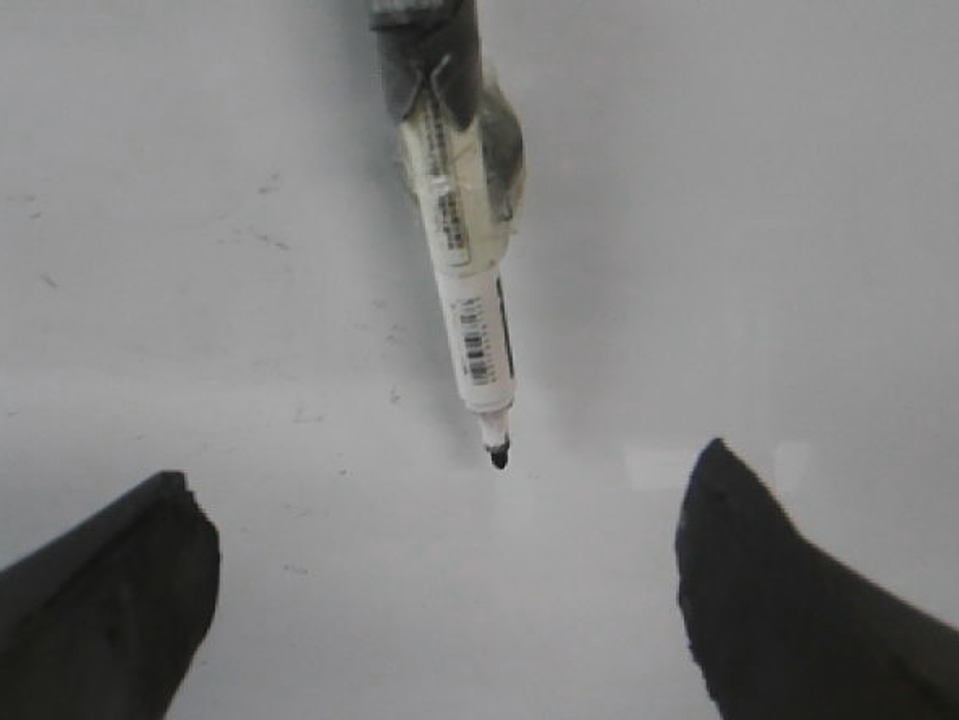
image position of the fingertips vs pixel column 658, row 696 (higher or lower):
higher
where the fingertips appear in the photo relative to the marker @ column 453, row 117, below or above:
below
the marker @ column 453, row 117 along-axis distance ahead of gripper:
6.4 centimetres
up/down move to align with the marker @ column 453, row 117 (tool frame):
6.1 centimetres up
